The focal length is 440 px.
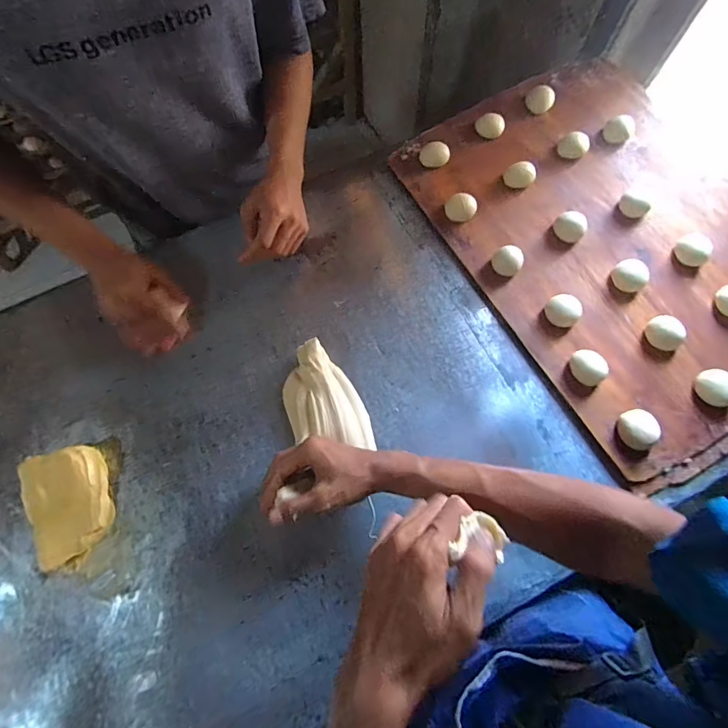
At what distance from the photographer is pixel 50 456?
1.734 ft

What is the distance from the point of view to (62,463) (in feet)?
1.727

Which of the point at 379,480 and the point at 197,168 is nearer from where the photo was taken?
the point at 379,480

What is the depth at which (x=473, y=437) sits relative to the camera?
556 mm

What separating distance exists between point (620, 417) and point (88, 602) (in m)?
0.657

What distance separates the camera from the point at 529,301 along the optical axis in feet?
1.931

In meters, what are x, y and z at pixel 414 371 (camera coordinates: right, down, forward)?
(0.067, 0.005, 0.578)

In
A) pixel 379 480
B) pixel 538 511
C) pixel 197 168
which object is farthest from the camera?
pixel 197 168

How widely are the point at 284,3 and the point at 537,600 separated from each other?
0.767 m

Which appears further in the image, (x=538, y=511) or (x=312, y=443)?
(x=312, y=443)

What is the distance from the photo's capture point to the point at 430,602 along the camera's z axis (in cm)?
29.8

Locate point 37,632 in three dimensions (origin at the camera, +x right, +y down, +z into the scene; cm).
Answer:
(-35.7, 28.9, 51.9)

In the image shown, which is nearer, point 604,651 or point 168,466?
point 604,651

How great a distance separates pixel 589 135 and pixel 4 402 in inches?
36.52

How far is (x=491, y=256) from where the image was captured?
23.66 inches

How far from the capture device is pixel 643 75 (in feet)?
2.394

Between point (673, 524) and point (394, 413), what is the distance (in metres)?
0.302

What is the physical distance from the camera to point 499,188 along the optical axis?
63.6 cm

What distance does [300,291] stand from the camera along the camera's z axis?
0.618 m

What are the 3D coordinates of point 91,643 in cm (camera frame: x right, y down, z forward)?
(-29.6, 30.0, 51.6)

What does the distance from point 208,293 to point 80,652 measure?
434mm

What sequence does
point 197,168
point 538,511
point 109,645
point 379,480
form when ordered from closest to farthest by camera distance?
point 538,511 → point 379,480 → point 109,645 → point 197,168

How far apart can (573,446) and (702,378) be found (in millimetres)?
185
